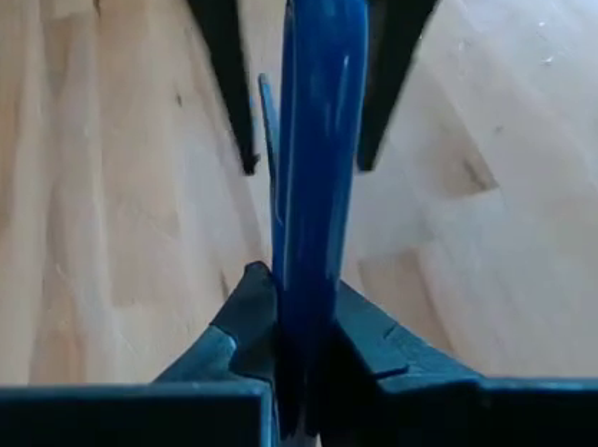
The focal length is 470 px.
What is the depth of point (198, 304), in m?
0.242
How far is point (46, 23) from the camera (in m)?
0.375
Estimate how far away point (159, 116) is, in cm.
30.9
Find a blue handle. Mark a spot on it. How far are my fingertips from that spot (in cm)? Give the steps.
Where the fingertips would meet: pixel (292, 285), depth ≈ 10.9 cm
Blue handle: pixel (326, 40), depth ≈ 5.9 cm
Ahead = object depth - fingertip depth = 5.9 - 10.9 = -5.0 cm
Right of the fingertips ≈ -0.1 cm
Down from the fingertips ≈ -3.9 cm
Distance = sqrt(ahead^2 + right^2 + down^2) = sqrt((-5.0)^2 + (-0.1)^2 + (-3.9)^2) = 6.3 cm
